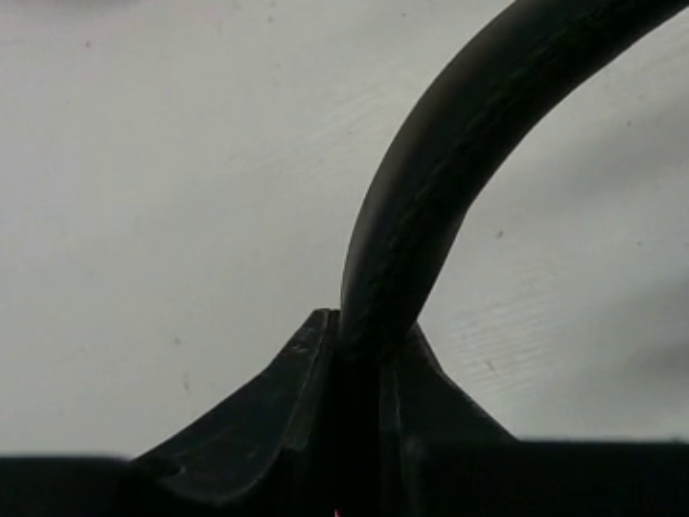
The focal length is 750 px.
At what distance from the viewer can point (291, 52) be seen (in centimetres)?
33.1

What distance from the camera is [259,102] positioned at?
342 mm

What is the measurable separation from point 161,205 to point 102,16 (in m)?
0.096

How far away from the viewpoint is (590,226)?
29.4cm

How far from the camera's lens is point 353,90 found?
0.323 metres

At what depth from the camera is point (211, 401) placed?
383 mm

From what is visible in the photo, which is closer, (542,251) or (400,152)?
(400,152)

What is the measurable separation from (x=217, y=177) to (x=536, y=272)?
0.155m

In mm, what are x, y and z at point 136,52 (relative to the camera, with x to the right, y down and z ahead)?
(-99, -99, 363)

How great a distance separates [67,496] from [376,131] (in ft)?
0.973

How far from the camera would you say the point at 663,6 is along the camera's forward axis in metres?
0.104

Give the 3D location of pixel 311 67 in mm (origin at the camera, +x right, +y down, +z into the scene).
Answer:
(-14, -84, 329)

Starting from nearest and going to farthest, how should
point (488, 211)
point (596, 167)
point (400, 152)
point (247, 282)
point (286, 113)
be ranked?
point (400, 152) → point (596, 167) → point (488, 211) → point (286, 113) → point (247, 282)

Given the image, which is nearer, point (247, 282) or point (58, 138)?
point (247, 282)

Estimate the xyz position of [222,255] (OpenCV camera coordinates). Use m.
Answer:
(-0.058, -0.002, 0.364)

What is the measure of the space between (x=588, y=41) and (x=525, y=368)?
0.749 ft

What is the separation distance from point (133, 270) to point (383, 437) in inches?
12.67

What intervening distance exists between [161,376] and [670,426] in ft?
0.807

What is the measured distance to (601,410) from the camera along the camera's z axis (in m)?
0.305

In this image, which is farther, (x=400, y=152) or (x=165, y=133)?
(x=165, y=133)

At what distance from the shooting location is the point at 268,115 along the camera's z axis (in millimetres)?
342

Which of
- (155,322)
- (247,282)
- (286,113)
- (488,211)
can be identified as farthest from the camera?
(155,322)

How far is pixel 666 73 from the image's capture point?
0.273 metres
